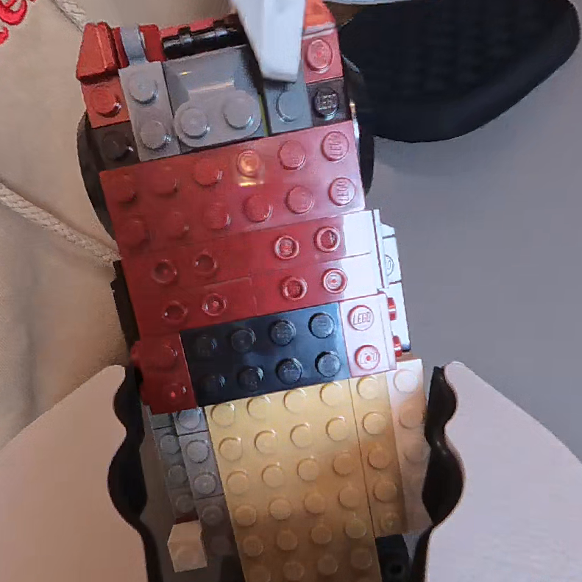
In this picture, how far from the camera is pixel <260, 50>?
About 106 mm.
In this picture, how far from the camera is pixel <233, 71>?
About 116 mm.
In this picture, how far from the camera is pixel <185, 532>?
About 122 mm.
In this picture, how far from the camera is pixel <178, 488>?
About 124 mm.
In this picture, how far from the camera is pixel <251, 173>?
About 116 mm.
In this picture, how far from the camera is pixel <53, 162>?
About 262 mm.
